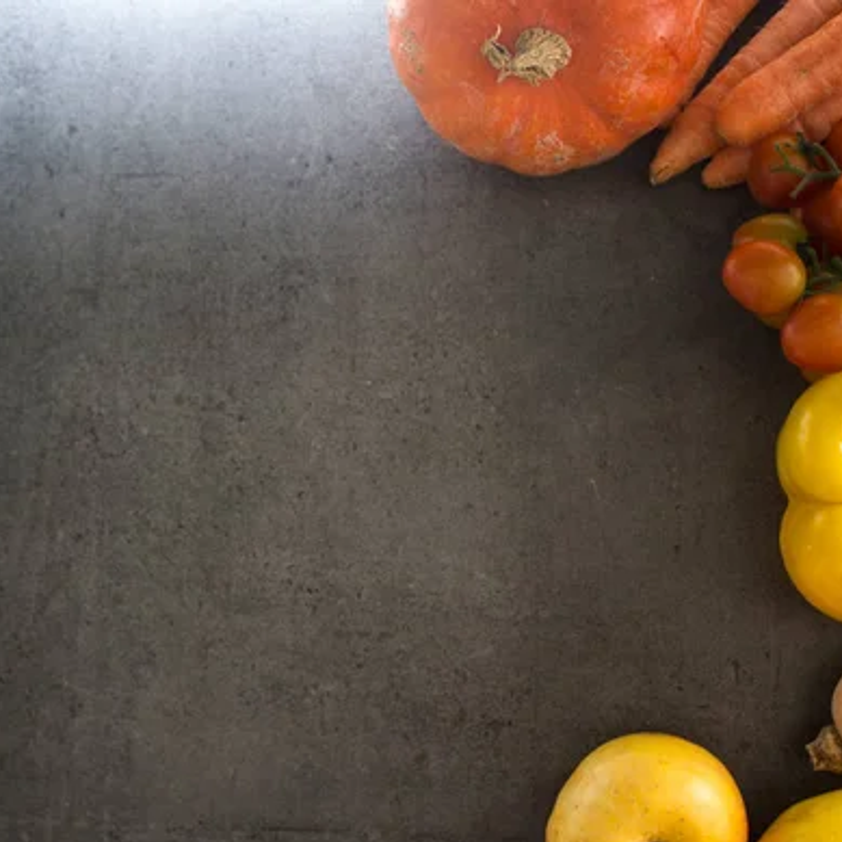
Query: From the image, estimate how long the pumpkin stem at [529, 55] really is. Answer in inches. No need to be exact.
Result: around 1 in
